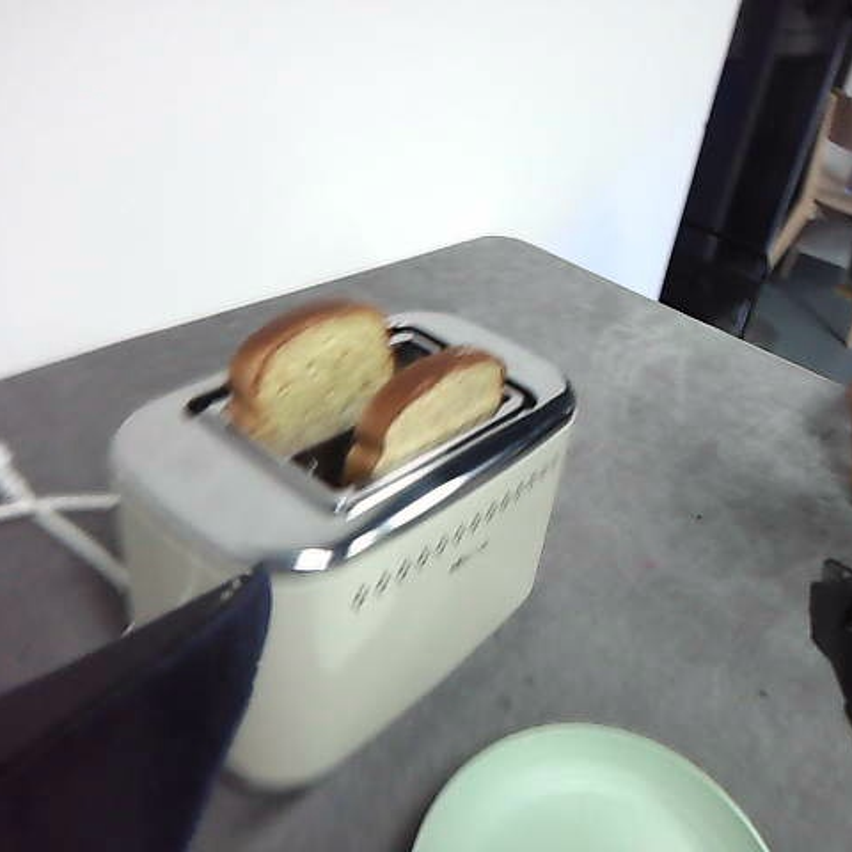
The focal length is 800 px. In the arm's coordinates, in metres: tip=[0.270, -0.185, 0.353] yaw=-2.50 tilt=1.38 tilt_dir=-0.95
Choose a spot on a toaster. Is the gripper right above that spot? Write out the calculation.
Toaster: at (347, 568)
Going straight down, the gripper lands: below the image
Offset right in the image: about -0.069 m
Offset up in the image: about 0.179 m
Image right, in the arm's axes = (cos(yaw), sin(yaw)) = (cos(-2.50), sin(-2.50)) = (-0.801, -0.598)
Image up, in the arm's axes = (-sin(yaw), cos(yaw)) = (0.598, -0.801)
Move = offset right * image right + offset up * image up = -0.069 * (-0.801, -0.598) + 0.179 * (0.598, -0.801) = (0.162, -0.102) m
Target = tip + move = (0.270, -0.185) + (0.162, -0.102) = (0.432, -0.287) m
Length of the move = sqrt(0.162^2 + (-0.102)^2) = 0.191 m
Lined up (within 0.02 m)? 0.191 >= 0.02, so no
